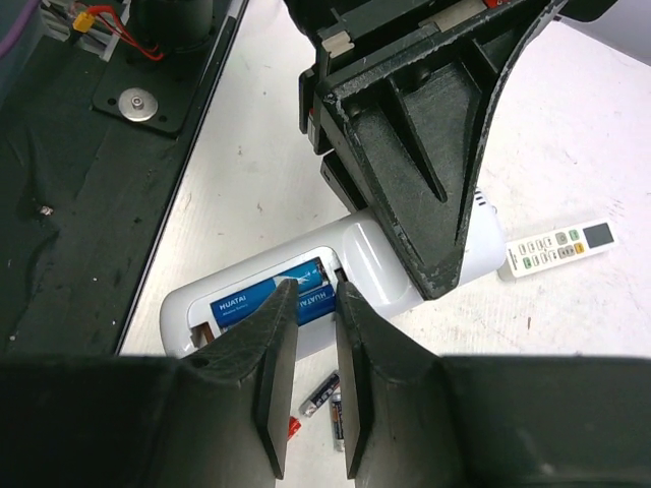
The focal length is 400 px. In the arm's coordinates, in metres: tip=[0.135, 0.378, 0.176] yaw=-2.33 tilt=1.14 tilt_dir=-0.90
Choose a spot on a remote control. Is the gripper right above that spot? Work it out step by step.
Remote control: at (378, 256)
Where the gripper would land: (314, 293)
Offset right in the picture ~ 0.023 m
Offset up in the picture ~ 0.014 m
Picture right, in the arm's axes = (cos(yaw), sin(yaw)) = (cos(-2.33), sin(-2.33)) = (-0.688, -0.725)
Picture up, in the arm's axes = (-sin(yaw), cos(yaw)) = (0.725, -0.688)
Move = offset right * picture right + offset up * picture up = 0.023 * (-0.688, -0.725) + 0.014 * (0.725, -0.688) = (-0.006, -0.026) m
New position = tip + move = (0.135, 0.378) + (-0.006, -0.026) = (0.129, 0.352) m
Length of the move = sqrt((-0.006)**2 + (-0.026)**2) = 0.027 m
Lined up (within 0.02 m)? 0.027 >= 0.02, so no
